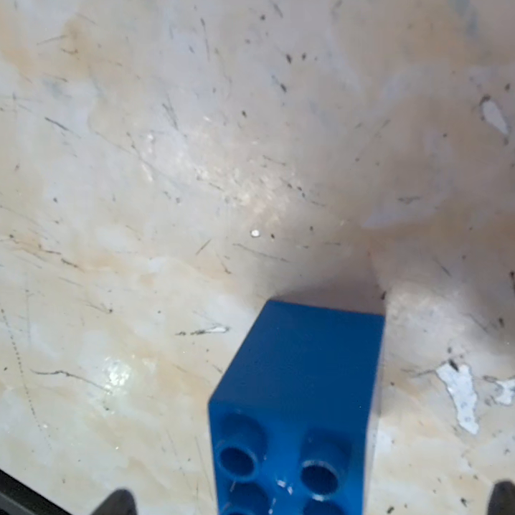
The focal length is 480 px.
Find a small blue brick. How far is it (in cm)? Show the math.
Pixel: (290, 408)
Edges: (209, 419), (371, 439)
Apparent size = √((371 - 209)² + (439 - 419)²) = 163 px
Actual size ≈ 3.2 cm
Distance from the camera = focal length × actual size / apparent size = 480 × 3.2 / 163 = 9.4 cm
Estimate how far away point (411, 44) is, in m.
0.10
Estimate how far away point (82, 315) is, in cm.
14.7
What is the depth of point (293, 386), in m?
0.10
